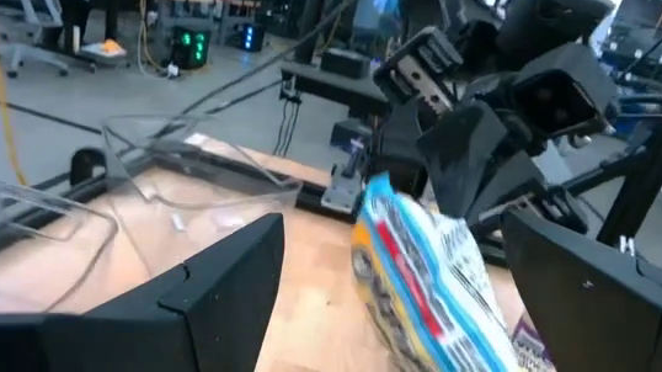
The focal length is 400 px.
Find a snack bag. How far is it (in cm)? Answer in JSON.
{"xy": [422, 283], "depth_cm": 19.0}
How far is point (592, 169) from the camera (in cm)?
58.0
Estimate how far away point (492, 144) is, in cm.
25.5
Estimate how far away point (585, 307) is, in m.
0.074
